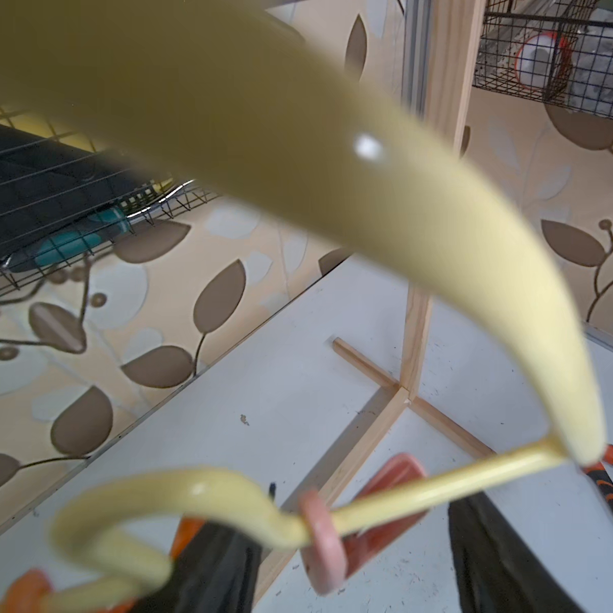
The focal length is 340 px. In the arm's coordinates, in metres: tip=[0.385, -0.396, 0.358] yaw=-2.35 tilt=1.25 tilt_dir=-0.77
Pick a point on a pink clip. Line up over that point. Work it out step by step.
Pink clip: at (336, 556)
Spot straight below the gripper: (358, 498)
Error right in the picture ≈ -0.004 m
Error up in the picture ≈ -0.015 m
Picture right, in the arm's axes = (cos(yaw), sin(yaw)) = (cos(-2.35), sin(-2.35)) = (-0.703, -0.711)
Picture up, in the arm's axes = (-sin(yaw), cos(yaw)) = (0.711, -0.703)
Move = error right × picture right + error up × picture up = -0.004 × (-0.703, -0.711) + (-0.015) × (0.711, -0.703) = (-0.008, 0.013) m
Goal = tip + move = (0.385, -0.396) + (-0.008, 0.013) = (0.377, -0.383) m
Distance to move = √((-0.008)² + 0.013²) = 0.015 m
Already lined up (within 0.02 m)? 0.015 < 0.02, so yes
